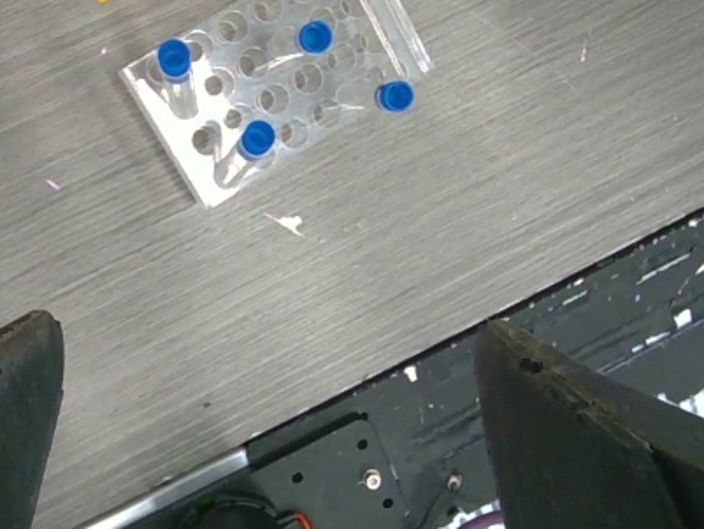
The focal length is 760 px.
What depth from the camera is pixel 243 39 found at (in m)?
0.361

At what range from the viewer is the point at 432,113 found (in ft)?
1.353

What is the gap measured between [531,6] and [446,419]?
235mm

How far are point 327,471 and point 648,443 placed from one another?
14.04 inches

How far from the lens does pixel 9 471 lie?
0.381 ft

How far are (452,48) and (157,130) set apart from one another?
0.164 metres

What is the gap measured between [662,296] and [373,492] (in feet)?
0.691

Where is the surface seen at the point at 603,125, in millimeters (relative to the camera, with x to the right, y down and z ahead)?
(142, -80, 445)

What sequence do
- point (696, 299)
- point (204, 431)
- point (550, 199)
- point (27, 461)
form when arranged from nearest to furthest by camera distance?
point (27, 461), point (204, 431), point (550, 199), point (696, 299)

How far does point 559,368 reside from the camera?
11.3 cm

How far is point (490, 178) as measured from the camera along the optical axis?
430mm

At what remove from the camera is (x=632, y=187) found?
0.458 meters

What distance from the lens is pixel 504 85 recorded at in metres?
0.422

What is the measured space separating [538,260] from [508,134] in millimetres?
75

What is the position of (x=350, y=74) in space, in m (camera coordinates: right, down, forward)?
(-0.001, -0.092, 0.368)

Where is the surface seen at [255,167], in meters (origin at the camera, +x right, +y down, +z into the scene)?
(-0.047, -0.047, 0.362)

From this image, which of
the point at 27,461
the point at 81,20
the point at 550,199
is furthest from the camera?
the point at 550,199

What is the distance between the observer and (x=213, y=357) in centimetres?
40.0

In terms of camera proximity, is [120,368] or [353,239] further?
[353,239]

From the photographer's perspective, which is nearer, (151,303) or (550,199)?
(151,303)

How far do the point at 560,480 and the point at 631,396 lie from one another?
0.049 feet

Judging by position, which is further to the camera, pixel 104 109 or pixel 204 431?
pixel 204 431

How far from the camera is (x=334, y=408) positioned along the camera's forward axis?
16.76 inches
